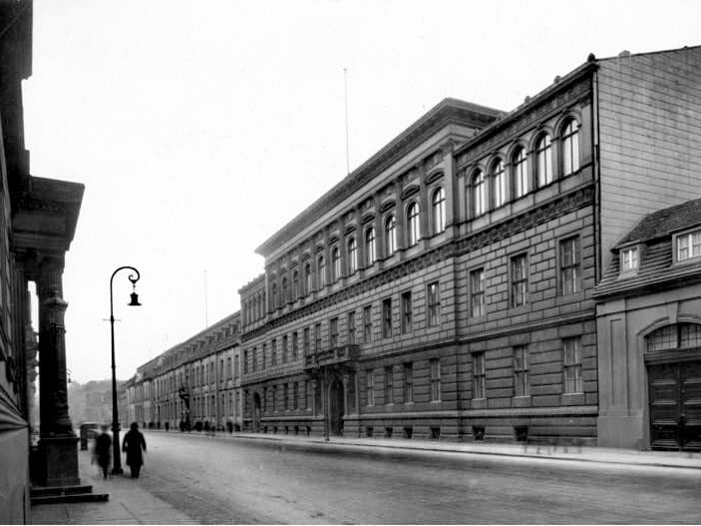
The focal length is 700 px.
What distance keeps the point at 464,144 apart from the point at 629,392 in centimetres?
1498

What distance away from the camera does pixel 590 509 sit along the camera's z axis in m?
11.3

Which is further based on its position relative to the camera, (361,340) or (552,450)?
(361,340)

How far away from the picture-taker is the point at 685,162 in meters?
27.4

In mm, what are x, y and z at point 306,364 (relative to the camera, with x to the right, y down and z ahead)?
(-3158, 7333, 50454)

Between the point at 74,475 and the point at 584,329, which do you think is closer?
the point at 74,475

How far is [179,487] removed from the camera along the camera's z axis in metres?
17.7

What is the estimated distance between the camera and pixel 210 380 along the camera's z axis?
255ft

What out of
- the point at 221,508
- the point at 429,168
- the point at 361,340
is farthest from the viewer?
the point at 361,340

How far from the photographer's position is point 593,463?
19.8m

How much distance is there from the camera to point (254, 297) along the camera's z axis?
69.3m

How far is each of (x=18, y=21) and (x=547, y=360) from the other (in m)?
25.1

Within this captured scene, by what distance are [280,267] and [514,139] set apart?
33635 millimetres

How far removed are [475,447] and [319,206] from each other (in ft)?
88.6

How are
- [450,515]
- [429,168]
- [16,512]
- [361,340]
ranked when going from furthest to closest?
[361,340]
[429,168]
[450,515]
[16,512]

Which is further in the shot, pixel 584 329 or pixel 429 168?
pixel 429 168

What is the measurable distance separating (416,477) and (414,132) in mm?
23685

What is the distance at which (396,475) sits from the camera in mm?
18079

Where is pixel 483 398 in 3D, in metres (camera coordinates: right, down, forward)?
(6.05, 6.19, 31.81)

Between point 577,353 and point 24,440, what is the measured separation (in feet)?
67.6

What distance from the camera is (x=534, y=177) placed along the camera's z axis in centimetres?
2905

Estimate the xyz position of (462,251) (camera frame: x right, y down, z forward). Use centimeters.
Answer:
(542, -58, 3387)

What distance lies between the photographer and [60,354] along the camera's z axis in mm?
15228
